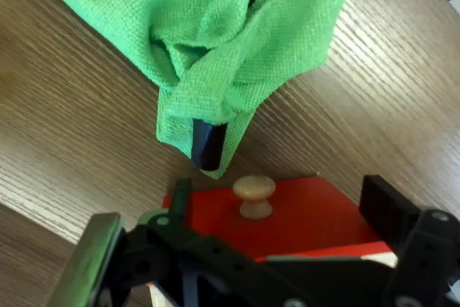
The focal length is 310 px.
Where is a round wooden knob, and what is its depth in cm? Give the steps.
Pixel: (252, 186)
Edges: (254, 175), (254, 218)
Size in the image = 218 - 175 = 43 px
Physical size ≈ 2.5 cm
Depth = focal length * physical size / size in the image = 310 * 2.5 / 43 = 18.0 cm
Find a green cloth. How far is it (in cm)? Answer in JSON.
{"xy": [218, 49], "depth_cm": 15.8}
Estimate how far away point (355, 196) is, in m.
0.25
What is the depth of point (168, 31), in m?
0.17
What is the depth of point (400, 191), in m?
0.25
